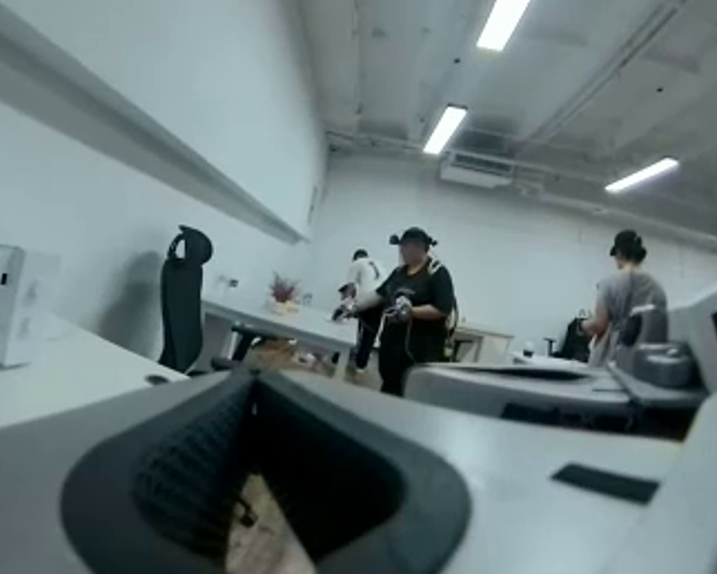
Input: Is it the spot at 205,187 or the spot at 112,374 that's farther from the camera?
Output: The spot at 205,187.
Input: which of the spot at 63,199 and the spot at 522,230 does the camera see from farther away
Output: The spot at 522,230.
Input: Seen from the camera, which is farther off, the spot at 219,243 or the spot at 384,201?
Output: The spot at 384,201.
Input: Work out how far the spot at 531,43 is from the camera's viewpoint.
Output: 2.44 m.
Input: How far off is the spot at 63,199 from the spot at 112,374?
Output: 0.56 m.
